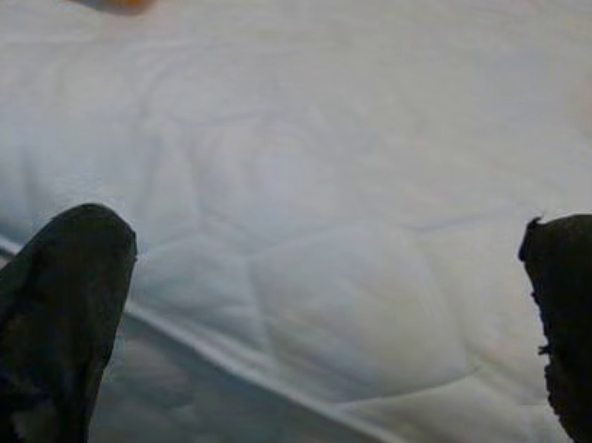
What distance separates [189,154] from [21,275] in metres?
0.320

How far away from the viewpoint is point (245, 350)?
1.082 feet

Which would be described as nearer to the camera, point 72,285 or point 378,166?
point 72,285

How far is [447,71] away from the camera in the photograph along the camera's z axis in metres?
0.496

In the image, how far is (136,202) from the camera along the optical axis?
14.44 inches

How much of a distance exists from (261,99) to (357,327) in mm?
194

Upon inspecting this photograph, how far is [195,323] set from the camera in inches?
13.32

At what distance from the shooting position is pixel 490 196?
37.9cm

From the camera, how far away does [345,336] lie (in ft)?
1.072

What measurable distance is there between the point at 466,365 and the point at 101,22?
40.4cm

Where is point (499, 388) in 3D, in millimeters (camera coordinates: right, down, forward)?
(105, 86, 308)

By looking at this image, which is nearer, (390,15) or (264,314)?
(264,314)

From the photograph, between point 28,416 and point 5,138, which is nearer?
point 28,416

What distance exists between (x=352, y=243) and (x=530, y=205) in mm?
121

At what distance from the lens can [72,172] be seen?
1.244 ft

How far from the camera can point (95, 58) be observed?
45.4cm

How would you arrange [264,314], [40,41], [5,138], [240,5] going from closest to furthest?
[264,314], [5,138], [40,41], [240,5]

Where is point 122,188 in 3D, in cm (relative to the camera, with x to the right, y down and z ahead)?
(-11.1, -2.2, 37.3)

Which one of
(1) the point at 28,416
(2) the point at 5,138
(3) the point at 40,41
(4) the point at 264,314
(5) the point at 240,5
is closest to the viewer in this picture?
(1) the point at 28,416

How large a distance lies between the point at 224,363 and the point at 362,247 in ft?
0.339

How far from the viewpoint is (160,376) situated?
1.181 ft

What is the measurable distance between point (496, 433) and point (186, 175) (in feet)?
0.763

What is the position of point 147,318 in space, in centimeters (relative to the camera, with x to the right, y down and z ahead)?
(-8.8, 5.7, 34.7)
